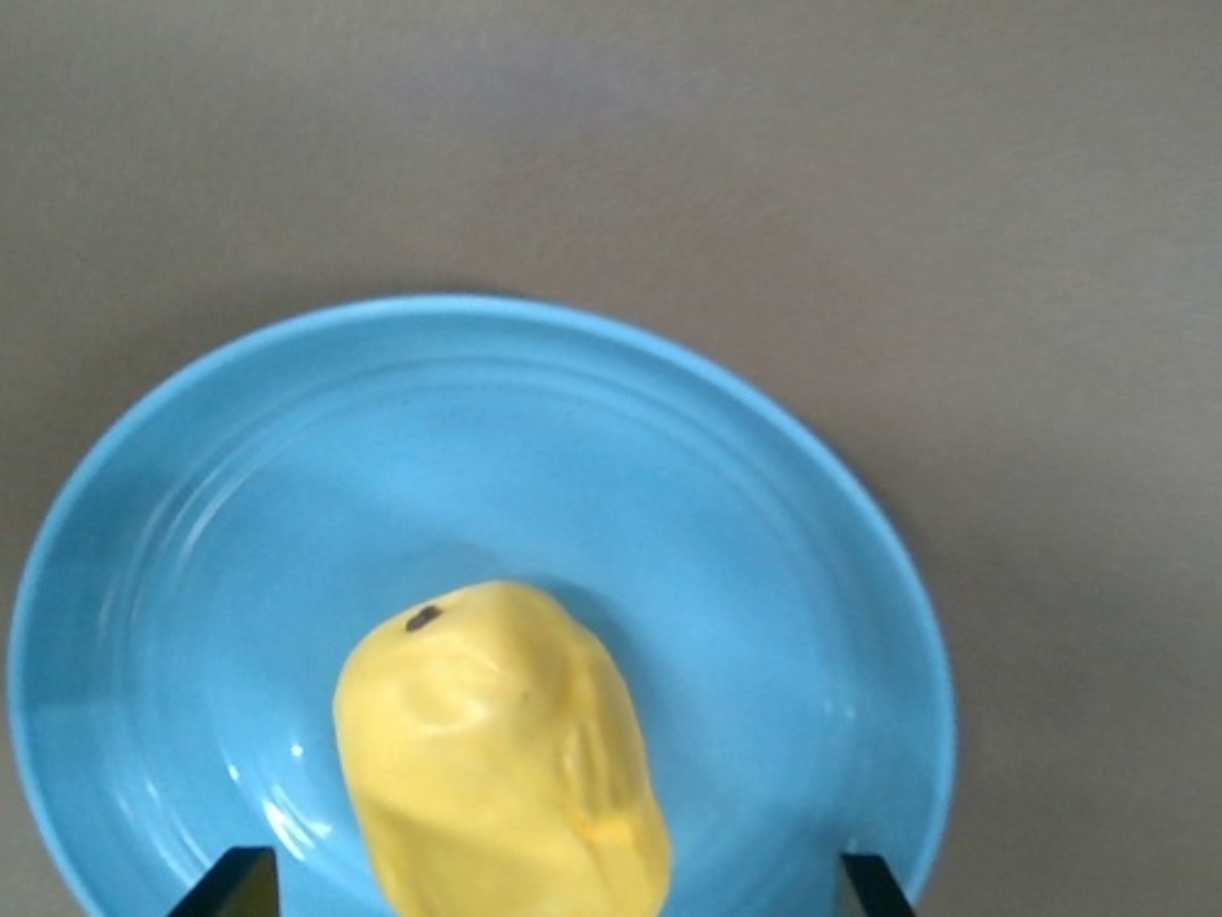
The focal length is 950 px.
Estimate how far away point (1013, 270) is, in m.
0.187
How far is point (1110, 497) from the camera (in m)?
0.200
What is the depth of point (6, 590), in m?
0.215
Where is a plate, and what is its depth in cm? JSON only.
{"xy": [362, 458], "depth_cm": 19.7}
